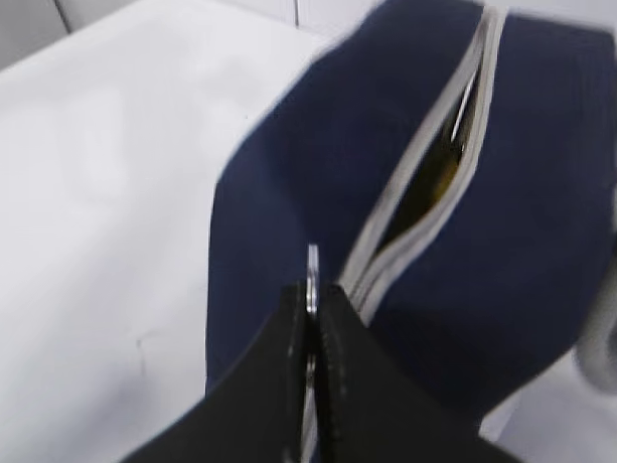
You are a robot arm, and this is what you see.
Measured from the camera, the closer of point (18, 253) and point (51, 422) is point (51, 422).
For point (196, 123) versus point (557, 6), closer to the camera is point (557, 6).
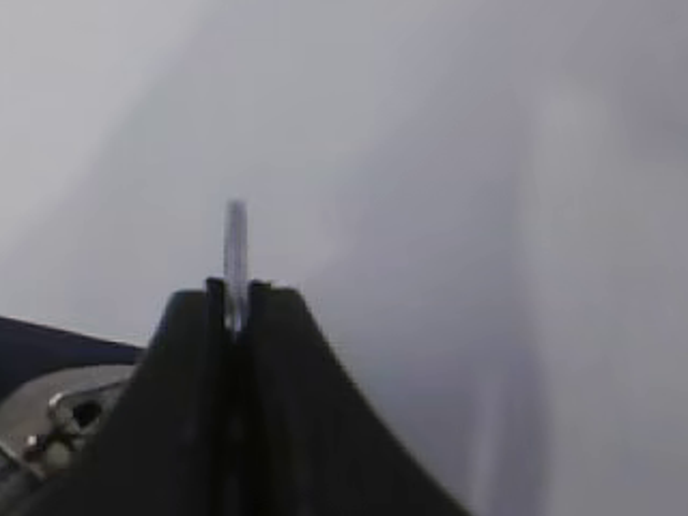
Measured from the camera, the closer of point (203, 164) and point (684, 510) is point (684, 510).
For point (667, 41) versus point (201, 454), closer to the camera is point (201, 454).
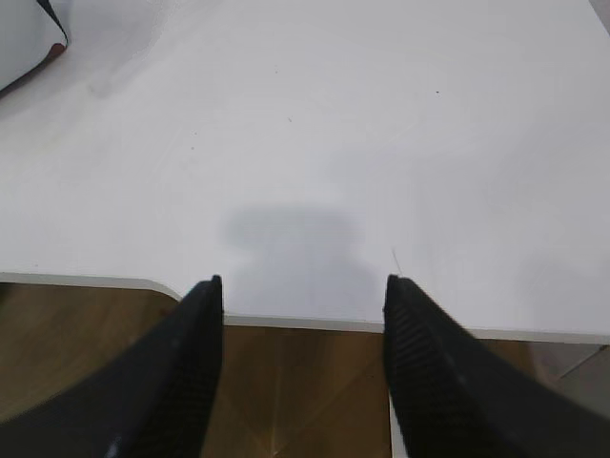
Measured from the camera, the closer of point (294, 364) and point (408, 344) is point (408, 344).
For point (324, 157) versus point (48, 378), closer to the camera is point (324, 157).
